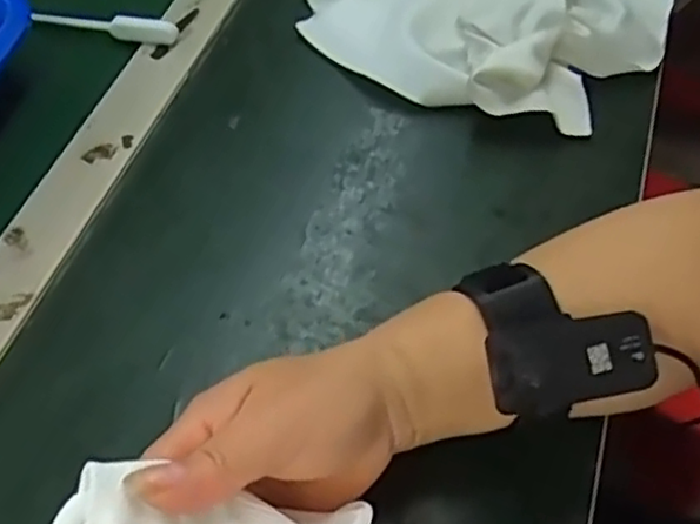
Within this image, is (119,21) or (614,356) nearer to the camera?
(614,356)

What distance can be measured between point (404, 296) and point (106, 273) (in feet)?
0.520

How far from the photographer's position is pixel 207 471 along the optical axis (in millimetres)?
288

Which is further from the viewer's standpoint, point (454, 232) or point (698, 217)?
point (454, 232)

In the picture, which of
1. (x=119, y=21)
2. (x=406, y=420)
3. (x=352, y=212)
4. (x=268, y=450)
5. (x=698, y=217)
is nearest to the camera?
(x=268, y=450)

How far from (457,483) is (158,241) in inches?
8.13

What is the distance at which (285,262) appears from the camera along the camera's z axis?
0.448 m

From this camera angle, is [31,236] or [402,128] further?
[402,128]

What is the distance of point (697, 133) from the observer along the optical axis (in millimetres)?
1515

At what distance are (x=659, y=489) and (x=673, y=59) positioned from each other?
37.02 inches

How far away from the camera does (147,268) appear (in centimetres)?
43.6

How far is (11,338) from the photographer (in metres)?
0.418

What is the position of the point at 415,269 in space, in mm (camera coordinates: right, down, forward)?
(37, 4, 446)

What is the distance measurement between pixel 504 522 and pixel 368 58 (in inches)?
11.70

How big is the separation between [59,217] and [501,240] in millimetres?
250

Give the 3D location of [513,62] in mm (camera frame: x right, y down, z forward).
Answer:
(101, -123, 483)

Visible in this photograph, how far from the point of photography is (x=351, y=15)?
0.541 metres

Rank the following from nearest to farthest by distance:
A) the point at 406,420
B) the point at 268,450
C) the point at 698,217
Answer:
the point at 268,450
the point at 406,420
the point at 698,217

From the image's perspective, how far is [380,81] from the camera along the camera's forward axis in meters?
0.509

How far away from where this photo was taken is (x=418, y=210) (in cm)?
46.8

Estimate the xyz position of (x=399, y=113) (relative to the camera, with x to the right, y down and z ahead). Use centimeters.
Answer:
(3.2, -9.6, 51.1)

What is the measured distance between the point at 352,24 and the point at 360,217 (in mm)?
153

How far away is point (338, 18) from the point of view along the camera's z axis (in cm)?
54.4
